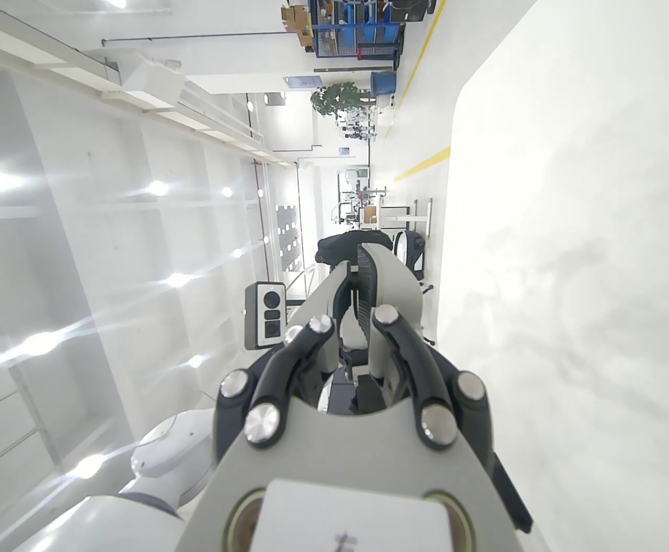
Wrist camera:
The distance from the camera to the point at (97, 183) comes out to 342 centimeters.
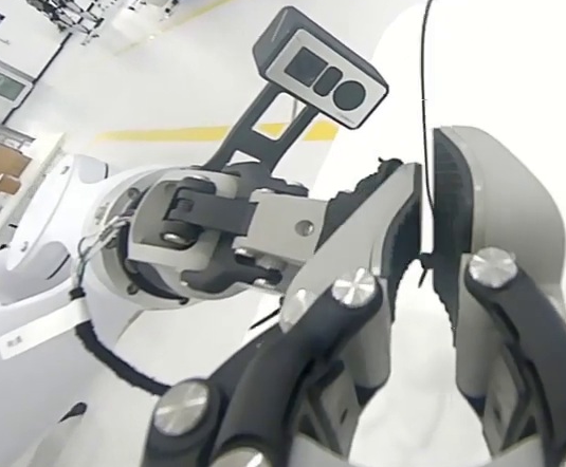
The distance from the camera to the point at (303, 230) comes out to 16 centimeters.
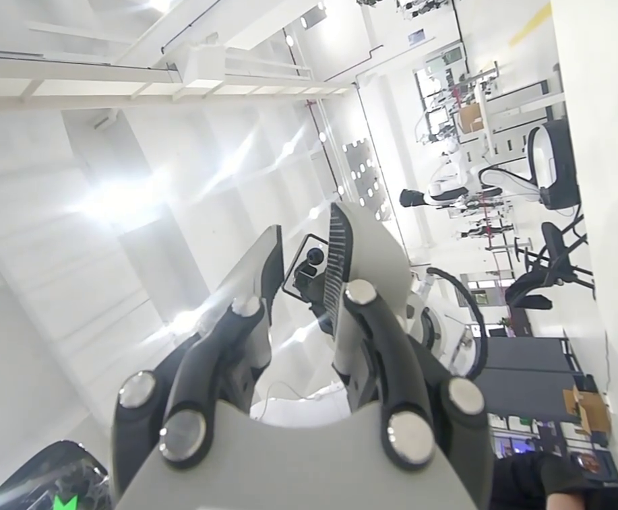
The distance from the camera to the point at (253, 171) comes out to 566 centimeters.
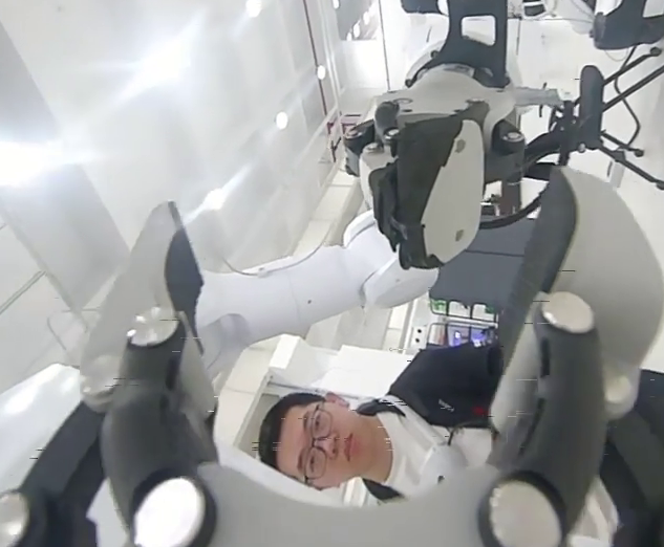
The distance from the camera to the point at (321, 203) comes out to 661 centimeters.
